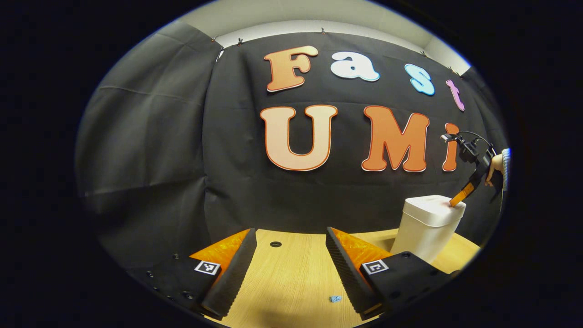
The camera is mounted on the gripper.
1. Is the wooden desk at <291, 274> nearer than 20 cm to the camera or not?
No.
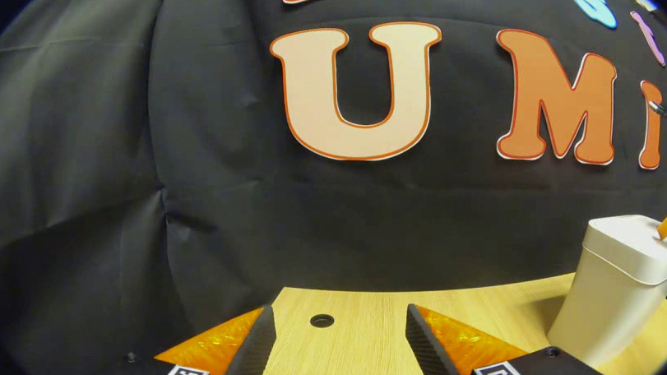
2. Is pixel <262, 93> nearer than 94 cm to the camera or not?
Yes.
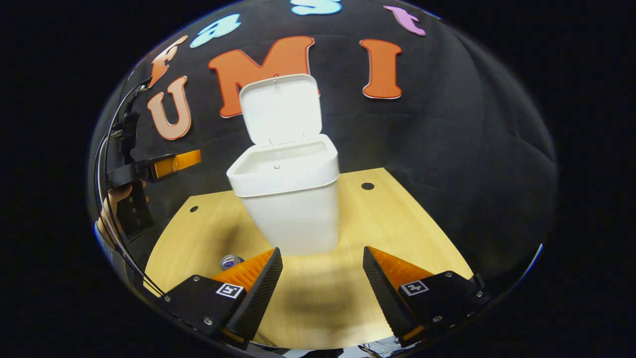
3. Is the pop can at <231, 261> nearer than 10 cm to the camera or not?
No.
